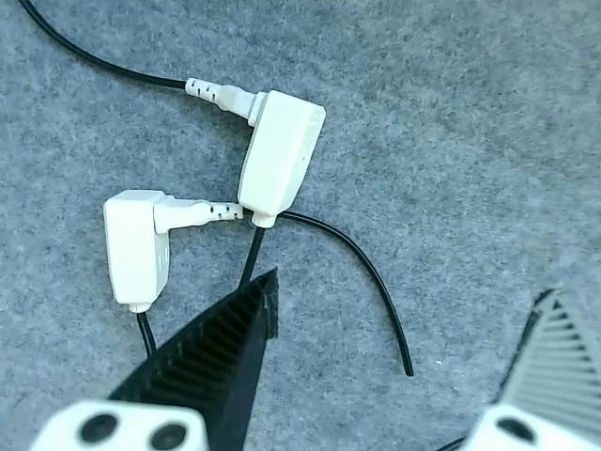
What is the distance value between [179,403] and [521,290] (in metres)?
0.173

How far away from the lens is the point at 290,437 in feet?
0.753

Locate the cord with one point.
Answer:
(372,269)

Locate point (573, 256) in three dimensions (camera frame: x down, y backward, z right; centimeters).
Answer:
(1.4, -19.3, 12.3)

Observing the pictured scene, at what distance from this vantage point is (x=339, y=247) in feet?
0.663

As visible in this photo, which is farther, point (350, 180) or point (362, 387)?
point (362, 387)

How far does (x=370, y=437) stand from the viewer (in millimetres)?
226

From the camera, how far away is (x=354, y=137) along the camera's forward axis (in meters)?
0.189

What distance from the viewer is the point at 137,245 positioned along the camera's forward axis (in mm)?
183

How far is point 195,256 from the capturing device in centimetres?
21.0

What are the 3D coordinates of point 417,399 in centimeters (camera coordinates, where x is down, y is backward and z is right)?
(8.8, -21.8, 5.9)

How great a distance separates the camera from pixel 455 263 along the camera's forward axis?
199 millimetres

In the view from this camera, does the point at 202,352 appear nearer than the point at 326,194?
Yes

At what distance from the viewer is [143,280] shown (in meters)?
0.187

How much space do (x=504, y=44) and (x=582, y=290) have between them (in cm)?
11.6

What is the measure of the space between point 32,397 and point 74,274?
81mm

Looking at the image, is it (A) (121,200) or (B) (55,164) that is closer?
(A) (121,200)

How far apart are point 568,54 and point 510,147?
1.68 inches
